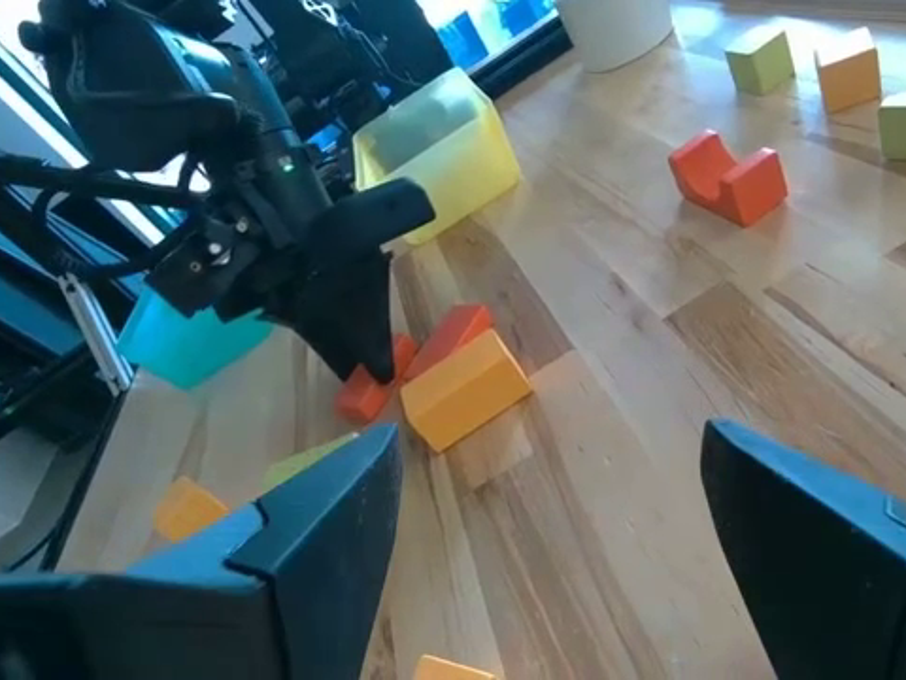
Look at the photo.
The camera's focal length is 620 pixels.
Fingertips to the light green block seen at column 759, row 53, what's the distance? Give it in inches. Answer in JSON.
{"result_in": 15.3}
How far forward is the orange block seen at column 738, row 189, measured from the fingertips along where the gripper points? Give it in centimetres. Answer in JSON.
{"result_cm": 23.0}
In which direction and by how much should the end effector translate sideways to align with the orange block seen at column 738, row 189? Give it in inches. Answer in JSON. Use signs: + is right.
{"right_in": 4.5}
